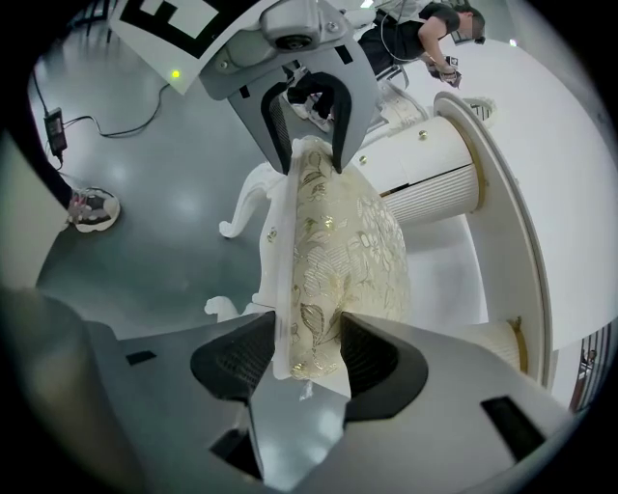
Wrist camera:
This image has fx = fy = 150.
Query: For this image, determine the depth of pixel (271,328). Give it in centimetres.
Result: 8.7 centimetres.
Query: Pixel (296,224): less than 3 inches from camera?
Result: No.
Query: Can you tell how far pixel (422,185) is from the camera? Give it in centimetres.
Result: 39.0 centimetres.
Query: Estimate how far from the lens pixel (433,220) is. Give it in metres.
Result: 0.475 metres.
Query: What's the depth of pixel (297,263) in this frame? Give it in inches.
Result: 3.9 inches.
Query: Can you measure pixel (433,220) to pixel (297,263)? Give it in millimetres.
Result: 635 millimetres.
